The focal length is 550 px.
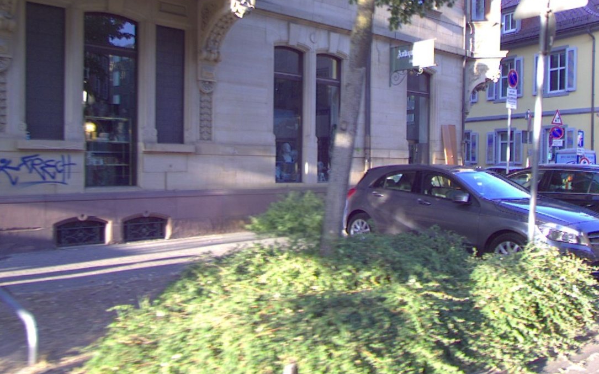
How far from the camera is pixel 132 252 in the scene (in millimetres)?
8491

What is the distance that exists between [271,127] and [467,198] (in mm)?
5119

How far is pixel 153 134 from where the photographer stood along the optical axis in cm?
975

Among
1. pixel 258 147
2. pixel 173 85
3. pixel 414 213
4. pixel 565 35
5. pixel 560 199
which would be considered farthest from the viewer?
pixel 565 35

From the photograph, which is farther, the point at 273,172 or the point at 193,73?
the point at 273,172

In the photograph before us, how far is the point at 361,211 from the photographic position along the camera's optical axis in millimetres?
9088

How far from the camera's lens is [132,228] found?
9621 millimetres

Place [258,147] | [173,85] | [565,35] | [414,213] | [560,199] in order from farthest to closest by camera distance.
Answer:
[565,35], [258,147], [173,85], [414,213], [560,199]

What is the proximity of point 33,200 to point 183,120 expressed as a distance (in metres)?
2.98

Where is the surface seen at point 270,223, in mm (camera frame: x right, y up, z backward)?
(-563, -677, -10625)

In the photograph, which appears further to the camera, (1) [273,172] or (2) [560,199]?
(1) [273,172]

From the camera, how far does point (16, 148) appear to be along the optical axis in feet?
27.3

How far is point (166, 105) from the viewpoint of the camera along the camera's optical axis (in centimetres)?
1002

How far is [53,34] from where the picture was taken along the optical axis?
867 centimetres

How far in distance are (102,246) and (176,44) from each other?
3809 millimetres

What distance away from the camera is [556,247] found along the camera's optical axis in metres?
5.43

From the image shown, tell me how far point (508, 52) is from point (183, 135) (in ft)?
81.1

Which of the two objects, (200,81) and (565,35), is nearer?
(200,81)

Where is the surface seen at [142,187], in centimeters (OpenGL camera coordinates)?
(-277, -1, -966)

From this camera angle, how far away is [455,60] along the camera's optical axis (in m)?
15.4

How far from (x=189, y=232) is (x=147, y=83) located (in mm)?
2720

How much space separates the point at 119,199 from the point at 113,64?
6.32 meters

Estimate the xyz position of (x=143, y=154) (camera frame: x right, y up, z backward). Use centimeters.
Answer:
(-276, 57, -965)
